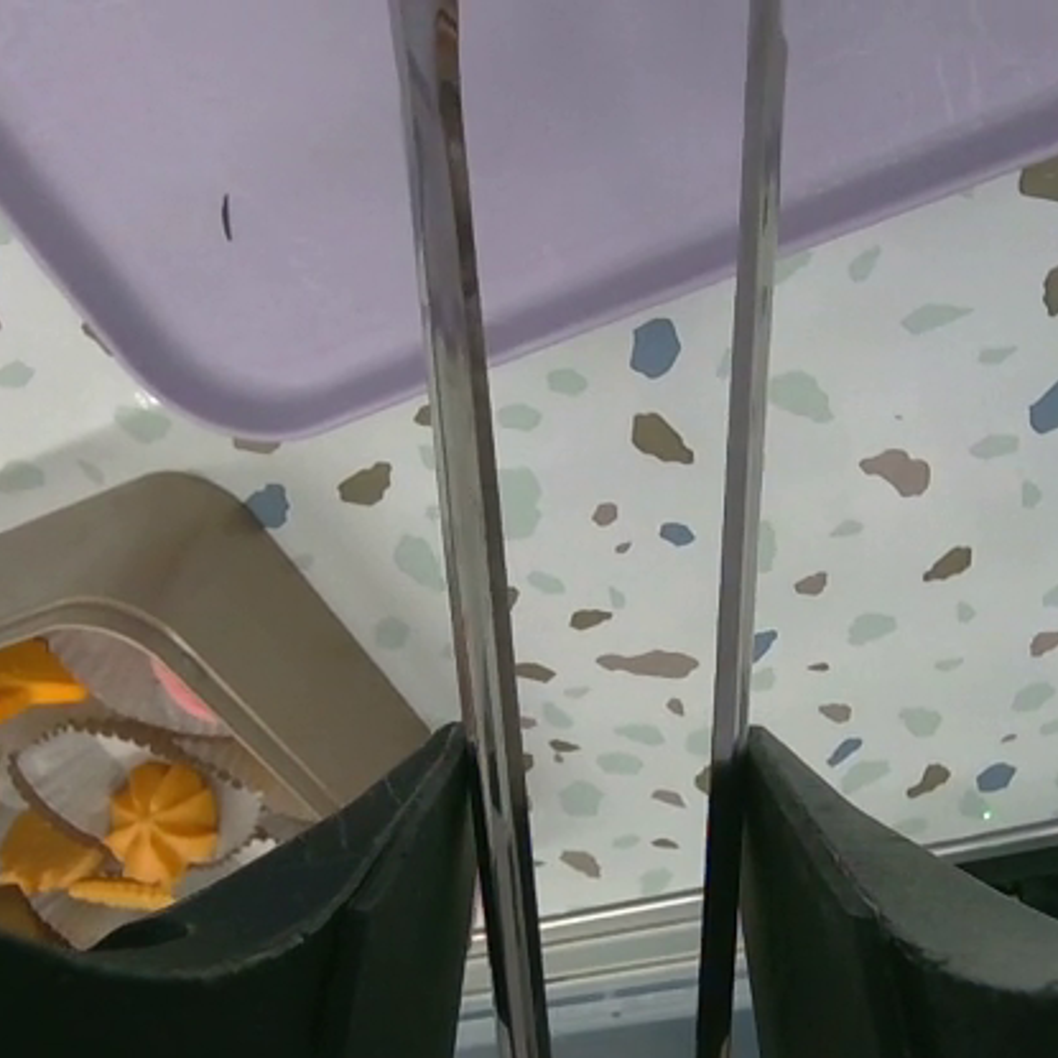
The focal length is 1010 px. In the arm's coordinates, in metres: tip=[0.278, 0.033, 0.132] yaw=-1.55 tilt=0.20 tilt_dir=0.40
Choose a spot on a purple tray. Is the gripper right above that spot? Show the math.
Purple tray: at (131, 128)
Going straight down, the gripper lands at: (647, 370)
Error right in the picture ≈ -0.112 m
Error up in the picture ≈ 0.055 m
Picture right, in the arm's axes = (cos(yaw), sin(yaw)) = (cos(-1.55), sin(-1.55)) = (0.021, -1.000)
Picture up, in the arm's axes = (-sin(yaw), cos(yaw)) = (1.000, 0.021)
Move = error right · picture right + error up · picture up = -0.112 · (0.021, -1.000) + 0.055 · (1.000, 0.021) = (0.053, 0.113) m
New position = tip + move = (0.278, 0.033) + (0.053, 0.113) = (0.331, 0.146) m
Distance to move = √(0.053² + 0.113²) = 0.125 m
Lined up (within 0.02 m)? 0.125 ≥ 0.02, so no
